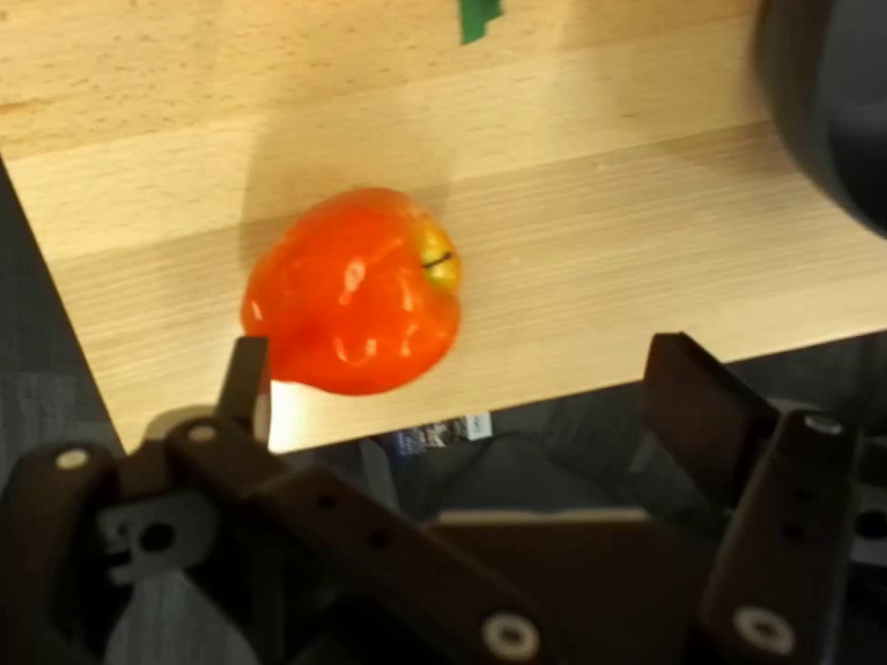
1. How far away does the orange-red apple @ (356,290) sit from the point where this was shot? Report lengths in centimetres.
Around 22.8 cm.
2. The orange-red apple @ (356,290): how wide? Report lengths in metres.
roughly 0.078 m
